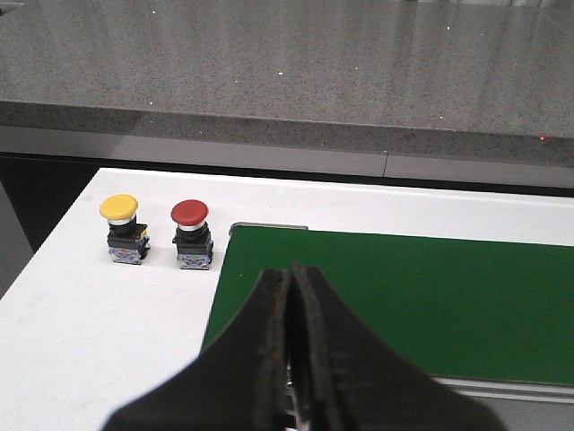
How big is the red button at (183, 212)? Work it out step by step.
Physical size: about 3.7 cm
Opposite edges: (171, 212), (207, 212)
Apparent size = 207 - 171 = 36 px
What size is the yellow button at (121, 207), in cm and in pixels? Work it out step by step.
Physical size: about 3.7 cm
Opposite edges: (100, 207), (137, 207)
Apparent size = 137 - 100 = 37 px
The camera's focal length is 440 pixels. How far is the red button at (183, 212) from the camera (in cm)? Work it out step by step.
Depth = focal length * physical size / apparent size = 440 * 3.7 / 36 = 45.2 cm
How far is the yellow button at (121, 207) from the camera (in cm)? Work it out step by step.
Depth = focal length * physical size / apparent size = 440 * 3.7 / 37 = 44.0 cm
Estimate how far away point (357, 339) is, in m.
0.075
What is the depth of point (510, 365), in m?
0.336
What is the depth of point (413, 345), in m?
0.349
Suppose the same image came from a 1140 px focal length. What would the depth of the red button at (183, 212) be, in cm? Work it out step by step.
Depth = focal length * physical size / apparent size = 1140 * 3.7 / 36 = 117.2 cm
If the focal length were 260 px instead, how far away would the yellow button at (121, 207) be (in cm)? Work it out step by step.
Depth = focal length * physical size / apparent size = 260 * 3.7 / 37 = 26.0 cm
